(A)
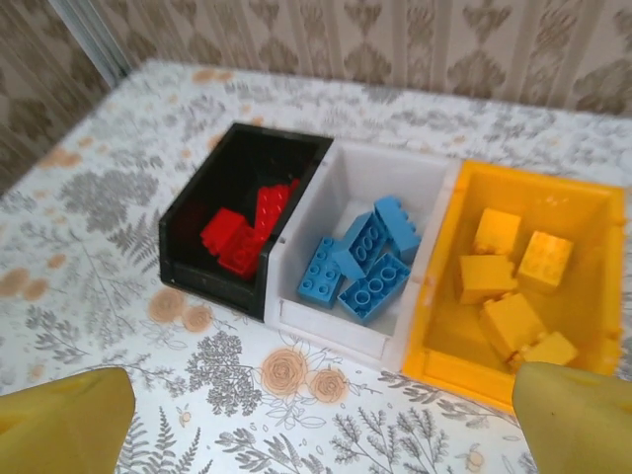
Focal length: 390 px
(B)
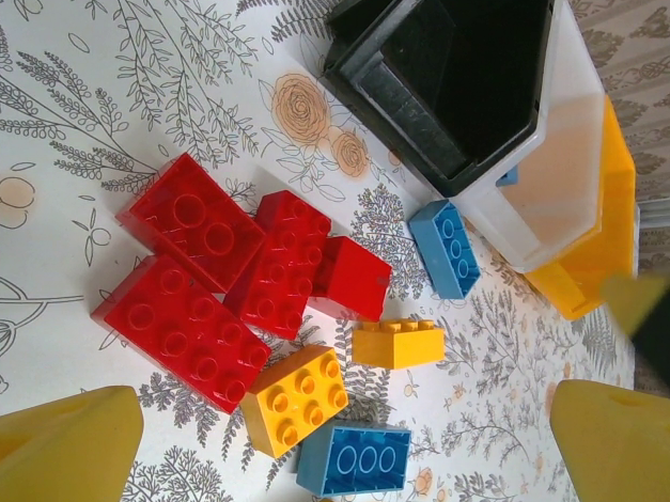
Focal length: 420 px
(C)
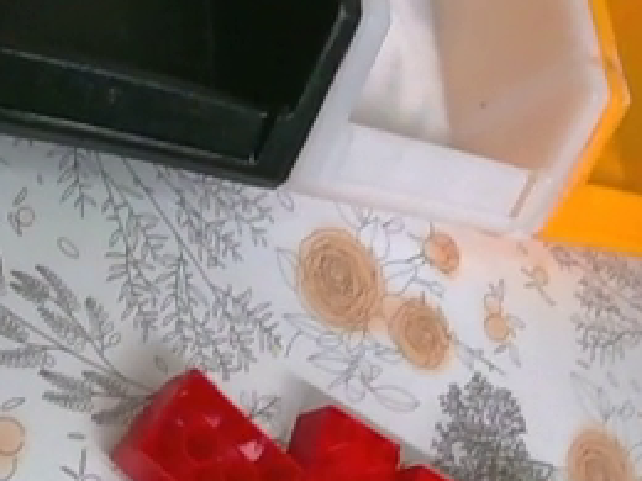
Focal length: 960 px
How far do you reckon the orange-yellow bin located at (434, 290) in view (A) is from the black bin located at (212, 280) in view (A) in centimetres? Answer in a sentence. The 3D distance between the orange-yellow bin located at (434, 290) in view (A) and the black bin located at (212, 280) in view (A) comes to 19.7 cm.
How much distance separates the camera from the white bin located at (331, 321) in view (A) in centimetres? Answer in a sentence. The depth at the white bin located at (331, 321) in view (A) is 30.5 cm.
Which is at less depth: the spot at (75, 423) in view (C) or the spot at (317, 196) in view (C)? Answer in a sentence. Of the spot at (75, 423) in view (C) and the spot at (317, 196) in view (C), the camera is closer to the spot at (75, 423) in view (C).
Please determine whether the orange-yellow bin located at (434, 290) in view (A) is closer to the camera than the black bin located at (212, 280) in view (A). Yes
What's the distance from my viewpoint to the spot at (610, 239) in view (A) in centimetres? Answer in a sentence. The spot at (610, 239) in view (A) sits 26.8 cm from the camera.
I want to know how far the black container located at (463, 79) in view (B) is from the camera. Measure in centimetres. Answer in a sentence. Seen from the camera, the black container located at (463, 79) in view (B) lies at a depth of 31.2 cm.
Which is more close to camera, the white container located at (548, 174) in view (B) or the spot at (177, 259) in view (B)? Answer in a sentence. From the camera's viewpoint, the closer of the white container located at (548, 174) in view (B) and the spot at (177, 259) in view (B) is the spot at (177, 259) in view (B).
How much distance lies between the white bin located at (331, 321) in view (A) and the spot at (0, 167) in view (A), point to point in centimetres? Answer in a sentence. From the white bin located at (331, 321) in view (A) to the spot at (0, 167) in view (A) it is 62.6 cm.
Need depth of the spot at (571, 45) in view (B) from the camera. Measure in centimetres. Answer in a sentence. The spot at (571, 45) in view (B) has a depth from the camera of 32.9 cm.
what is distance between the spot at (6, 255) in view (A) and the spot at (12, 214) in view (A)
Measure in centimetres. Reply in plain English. Straight-line distance, the spot at (6, 255) in view (A) to the spot at (12, 214) in view (A): 7.4 cm.
